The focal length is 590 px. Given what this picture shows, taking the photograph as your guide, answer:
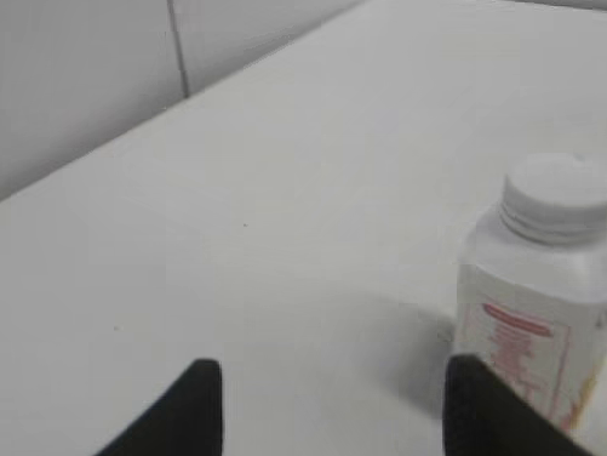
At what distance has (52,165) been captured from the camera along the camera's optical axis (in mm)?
507

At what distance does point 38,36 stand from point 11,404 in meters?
0.28

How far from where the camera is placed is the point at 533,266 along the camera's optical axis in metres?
0.21

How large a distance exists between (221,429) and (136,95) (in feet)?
1.58

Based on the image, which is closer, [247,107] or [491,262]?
[491,262]

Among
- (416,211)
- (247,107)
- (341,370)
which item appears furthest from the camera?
(247,107)

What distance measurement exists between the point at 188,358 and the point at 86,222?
0.526 feet

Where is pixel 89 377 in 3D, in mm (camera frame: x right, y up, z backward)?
(-108, -76, -307)

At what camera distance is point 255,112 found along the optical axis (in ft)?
1.79

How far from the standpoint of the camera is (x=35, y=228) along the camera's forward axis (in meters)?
0.42

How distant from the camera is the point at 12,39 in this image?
44.3 centimetres

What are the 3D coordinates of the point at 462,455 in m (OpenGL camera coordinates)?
(0.028, -0.040, -0.106)

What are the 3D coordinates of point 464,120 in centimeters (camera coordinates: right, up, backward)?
(13.9, 9.2, -51.0)

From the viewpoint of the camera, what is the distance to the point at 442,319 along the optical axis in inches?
12.56

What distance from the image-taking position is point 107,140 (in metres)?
0.54

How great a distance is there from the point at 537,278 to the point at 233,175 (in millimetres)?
290

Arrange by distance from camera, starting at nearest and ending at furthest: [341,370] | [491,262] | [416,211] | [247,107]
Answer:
[491,262] < [341,370] < [416,211] < [247,107]

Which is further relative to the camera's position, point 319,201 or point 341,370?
point 319,201

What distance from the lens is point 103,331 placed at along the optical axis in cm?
33.3

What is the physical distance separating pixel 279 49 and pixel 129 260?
1.281 feet

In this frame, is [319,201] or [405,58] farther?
[405,58]

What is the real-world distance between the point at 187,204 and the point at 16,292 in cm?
12.3

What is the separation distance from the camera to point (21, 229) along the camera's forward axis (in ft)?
1.39
